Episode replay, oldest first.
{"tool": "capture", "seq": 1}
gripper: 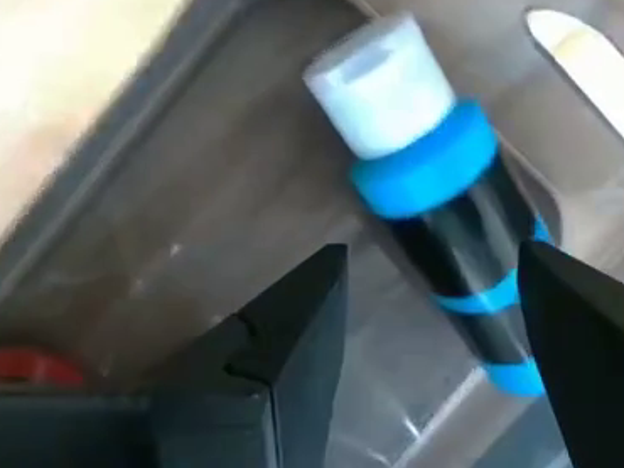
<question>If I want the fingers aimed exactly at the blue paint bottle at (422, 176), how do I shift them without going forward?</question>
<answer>0.4 centimeters left; 1.4 centimeters up</answer>
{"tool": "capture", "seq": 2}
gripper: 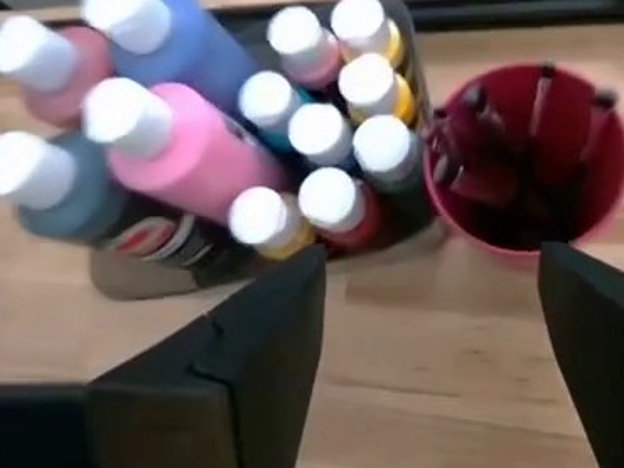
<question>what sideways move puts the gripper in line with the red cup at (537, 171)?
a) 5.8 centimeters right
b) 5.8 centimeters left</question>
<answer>a</answer>
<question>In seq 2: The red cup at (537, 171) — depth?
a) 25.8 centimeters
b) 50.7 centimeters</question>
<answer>a</answer>
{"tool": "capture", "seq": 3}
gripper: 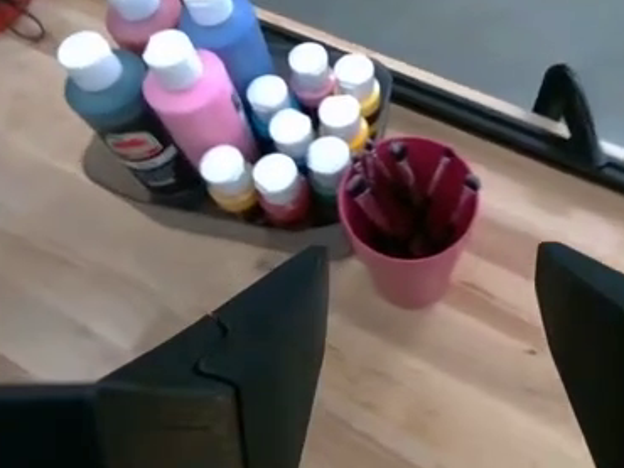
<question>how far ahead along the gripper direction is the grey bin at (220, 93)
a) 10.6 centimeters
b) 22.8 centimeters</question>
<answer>b</answer>
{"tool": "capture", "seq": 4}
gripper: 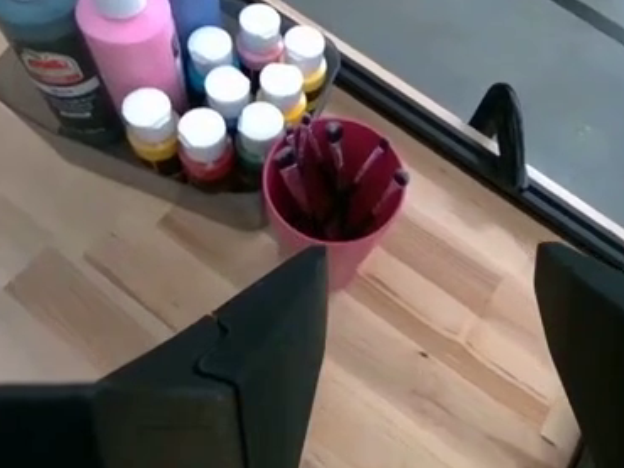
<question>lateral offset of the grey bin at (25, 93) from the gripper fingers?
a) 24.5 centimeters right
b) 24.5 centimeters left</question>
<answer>b</answer>
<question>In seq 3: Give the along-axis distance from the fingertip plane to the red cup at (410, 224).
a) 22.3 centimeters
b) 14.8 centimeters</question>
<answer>a</answer>
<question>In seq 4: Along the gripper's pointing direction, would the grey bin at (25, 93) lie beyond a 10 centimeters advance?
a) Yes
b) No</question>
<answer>a</answer>
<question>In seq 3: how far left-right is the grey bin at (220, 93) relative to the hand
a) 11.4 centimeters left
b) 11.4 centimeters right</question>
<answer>a</answer>
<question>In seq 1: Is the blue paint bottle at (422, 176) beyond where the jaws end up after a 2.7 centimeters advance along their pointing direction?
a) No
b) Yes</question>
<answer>a</answer>
